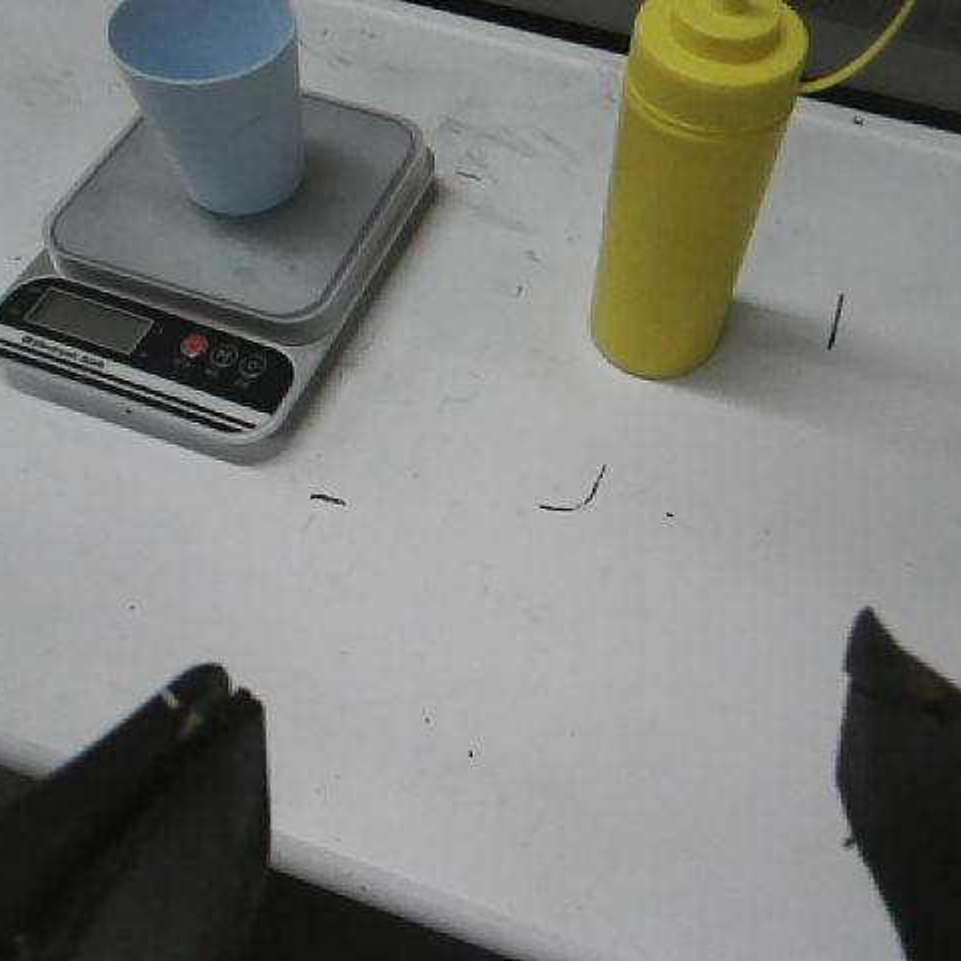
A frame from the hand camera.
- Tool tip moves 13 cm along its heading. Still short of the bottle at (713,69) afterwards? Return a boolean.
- true
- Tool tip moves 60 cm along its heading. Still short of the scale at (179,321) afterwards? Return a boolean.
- false
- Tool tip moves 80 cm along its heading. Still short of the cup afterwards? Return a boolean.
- false
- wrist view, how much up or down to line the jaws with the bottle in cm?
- 7.6 cm up
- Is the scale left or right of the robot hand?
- left
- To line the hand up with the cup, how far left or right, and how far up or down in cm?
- 12.7 cm to the left, then 5.3 cm up
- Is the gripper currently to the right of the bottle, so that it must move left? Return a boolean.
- false
